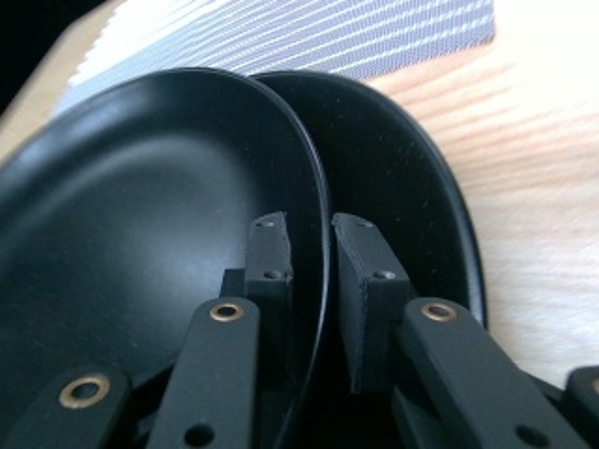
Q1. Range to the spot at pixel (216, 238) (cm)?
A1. 16.2 centimeters

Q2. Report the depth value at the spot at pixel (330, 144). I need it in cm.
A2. 12.7 centimeters

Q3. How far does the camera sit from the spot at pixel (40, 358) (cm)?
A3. 16.4 centimeters

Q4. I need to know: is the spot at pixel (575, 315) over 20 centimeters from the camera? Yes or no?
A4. No

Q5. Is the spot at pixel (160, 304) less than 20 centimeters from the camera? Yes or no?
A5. Yes

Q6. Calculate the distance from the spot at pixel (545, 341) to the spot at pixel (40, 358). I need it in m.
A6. 0.183 meters

